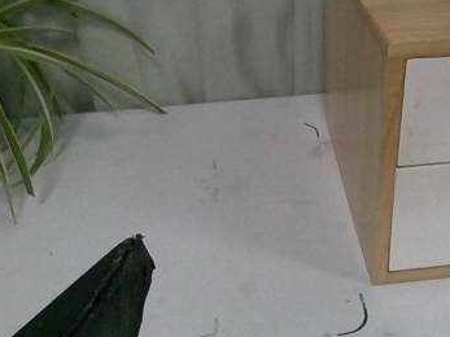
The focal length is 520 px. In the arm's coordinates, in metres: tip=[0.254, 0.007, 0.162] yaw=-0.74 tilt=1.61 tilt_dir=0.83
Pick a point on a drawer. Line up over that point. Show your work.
Drawer: pixel (445, 106)
Where the gripper would land: below the image
Error right in the image ≈ 0.087 m
Error up in the image ≈ 0.211 m
Image right, in the arm's axes = (cos(yaw), sin(yaw)) = (cos(-0.74), sin(-0.74)) = (0.738, -0.674)
Image up, in the arm's axes = (-sin(yaw), cos(yaw)) = (0.674, 0.738)
Move = error right × image right + error up × image up = 0.087 × (0.738, -0.674) + 0.211 × (0.674, 0.738) = (0.206, 0.097) m
Target = tip + move = (0.254, 0.007) + (0.206, 0.097) = (0.460, 0.104) m
Length of the move = √(0.206² + 0.097²) = 0.228 m
Lined up before moving (within 0.02 m)? 0.228 ≥ 0.02, so no
